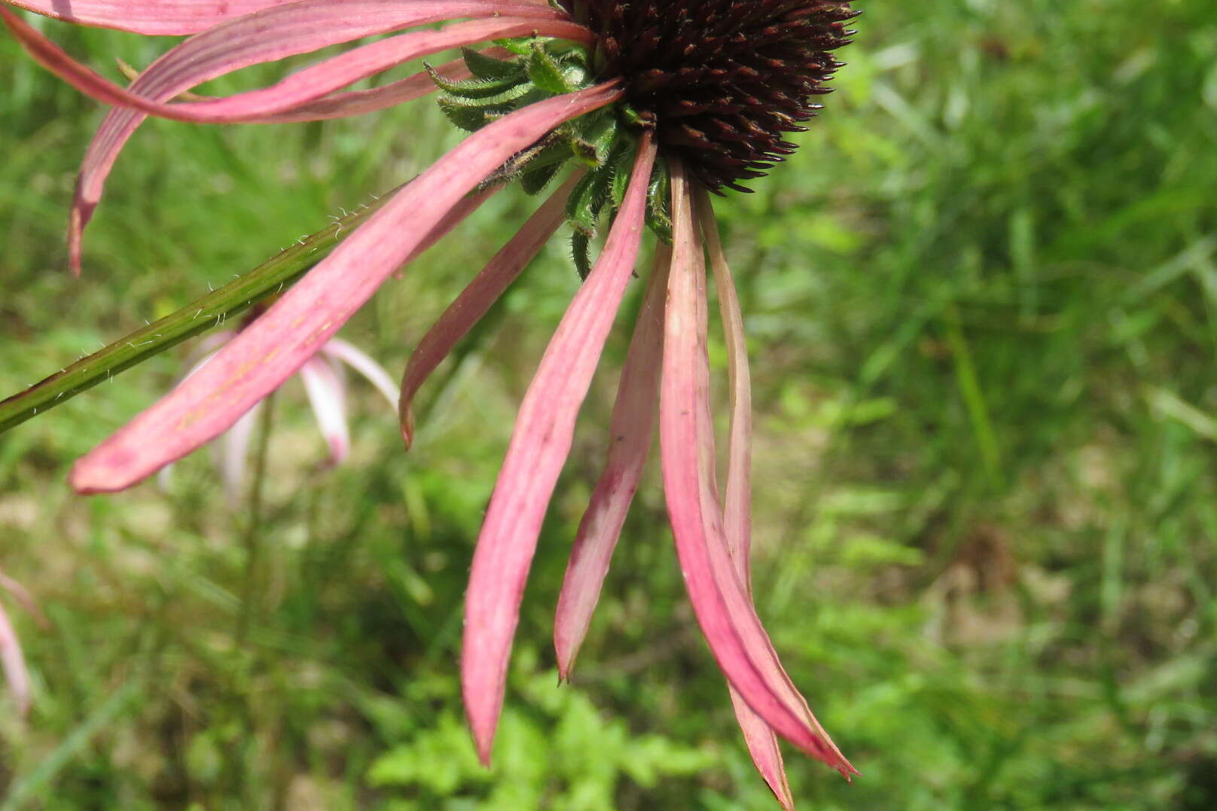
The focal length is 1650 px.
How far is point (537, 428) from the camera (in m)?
0.157
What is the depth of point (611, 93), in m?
0.188
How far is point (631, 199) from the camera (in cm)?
17.9
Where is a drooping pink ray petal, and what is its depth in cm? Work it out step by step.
Position in the image: (540, 461)
Endpoints: (480, 758), (647, 133)
Span in pixels = sqrt((647 - 480)**2 + (758 - 133)**2) = 647 px
Physical span ~ 6.0 cm
Distance = focal length * physical span / span in pixels = 1650 * 6.0 / 647 = 15.3 cm
